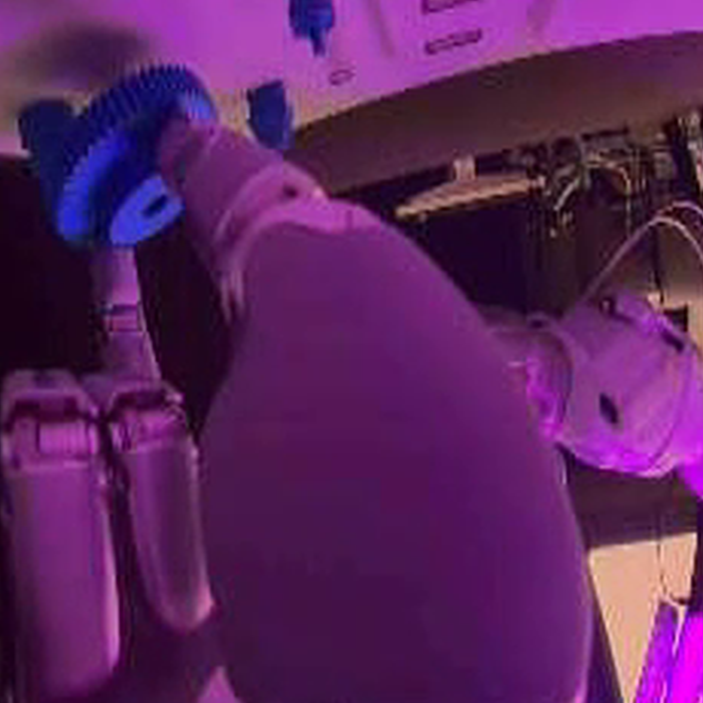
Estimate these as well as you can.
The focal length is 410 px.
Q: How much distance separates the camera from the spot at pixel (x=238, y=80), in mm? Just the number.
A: 161
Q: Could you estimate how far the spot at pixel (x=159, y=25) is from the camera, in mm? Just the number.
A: 102
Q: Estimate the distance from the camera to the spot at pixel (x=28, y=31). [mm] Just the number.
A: 74
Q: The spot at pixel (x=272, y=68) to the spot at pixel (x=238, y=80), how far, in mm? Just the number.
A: 16
